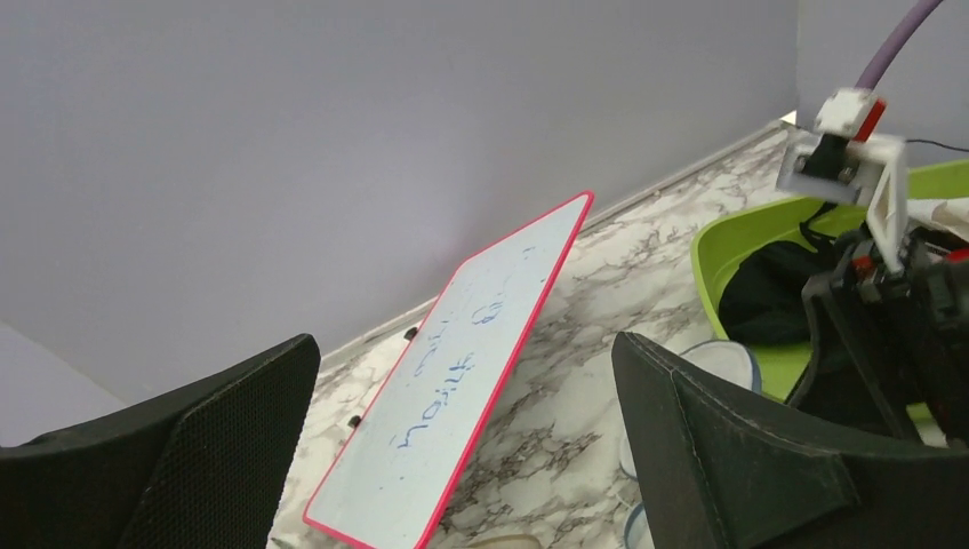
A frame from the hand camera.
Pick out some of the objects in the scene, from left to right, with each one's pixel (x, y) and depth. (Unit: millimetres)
1. white whiteboard: [390, 485], 444 mm
2. green plastic basket: [718, 251], 611 mm

